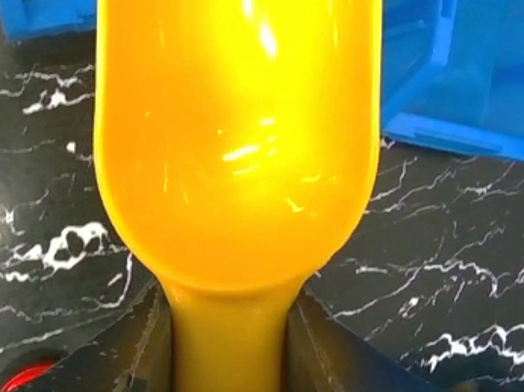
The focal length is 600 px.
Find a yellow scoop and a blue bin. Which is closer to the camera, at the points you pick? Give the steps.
Yellow scoop: at (238, 41), depth: about 13.2 cm
Blue bin: at (508, 52), depth: about 46.0 cm
Compare the depths: 13.2 < 46.0
Answer: yellow scoop
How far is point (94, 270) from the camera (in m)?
0.389
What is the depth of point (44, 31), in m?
0.316
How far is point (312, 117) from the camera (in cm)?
12.7
